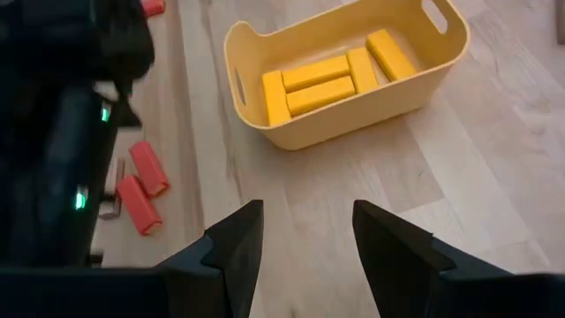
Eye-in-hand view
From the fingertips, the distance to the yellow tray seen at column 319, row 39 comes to 0.28 meters.
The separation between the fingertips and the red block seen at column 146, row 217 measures 0.26 meters.
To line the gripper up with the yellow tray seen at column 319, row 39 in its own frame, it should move 0.03 meters to the right and 0.07 meters up.
